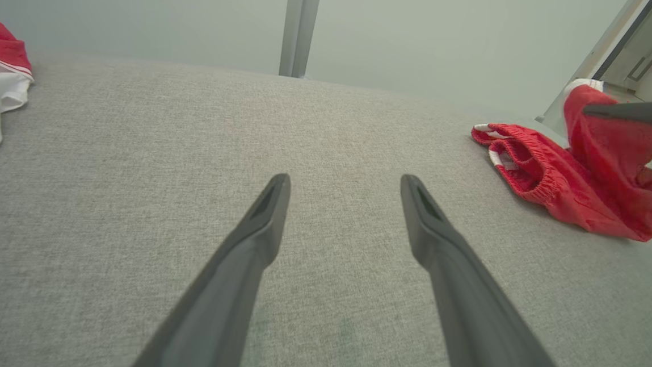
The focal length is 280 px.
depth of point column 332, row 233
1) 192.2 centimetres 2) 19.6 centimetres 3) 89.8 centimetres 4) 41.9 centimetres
2)

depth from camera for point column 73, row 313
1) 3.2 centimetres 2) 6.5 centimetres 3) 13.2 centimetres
3)

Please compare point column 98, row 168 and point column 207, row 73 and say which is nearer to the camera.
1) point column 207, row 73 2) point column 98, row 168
2)

